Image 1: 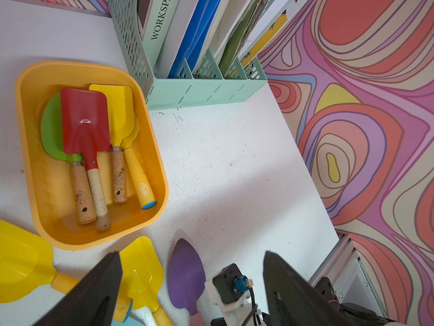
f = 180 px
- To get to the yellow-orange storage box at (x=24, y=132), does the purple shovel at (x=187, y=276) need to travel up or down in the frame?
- Up.
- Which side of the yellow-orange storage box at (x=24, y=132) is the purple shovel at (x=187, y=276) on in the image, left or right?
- Right.
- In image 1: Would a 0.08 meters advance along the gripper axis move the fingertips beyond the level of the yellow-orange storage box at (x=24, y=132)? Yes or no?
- No.
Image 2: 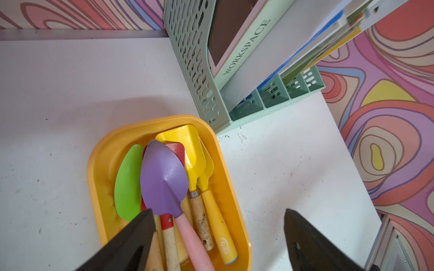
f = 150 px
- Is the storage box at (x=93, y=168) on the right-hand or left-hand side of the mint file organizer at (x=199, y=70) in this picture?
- Left.
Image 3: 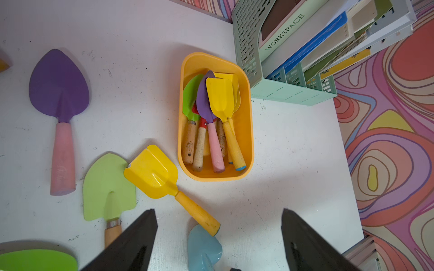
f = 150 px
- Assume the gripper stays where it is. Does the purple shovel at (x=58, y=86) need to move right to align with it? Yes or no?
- Yes.
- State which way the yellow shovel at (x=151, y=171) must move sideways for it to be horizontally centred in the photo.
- Right.
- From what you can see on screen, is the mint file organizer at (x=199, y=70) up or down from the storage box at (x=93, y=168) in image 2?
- Up.
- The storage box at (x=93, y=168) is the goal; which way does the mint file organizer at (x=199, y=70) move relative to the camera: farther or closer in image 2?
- Closer.
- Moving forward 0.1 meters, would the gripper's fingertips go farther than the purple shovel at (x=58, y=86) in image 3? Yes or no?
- No.
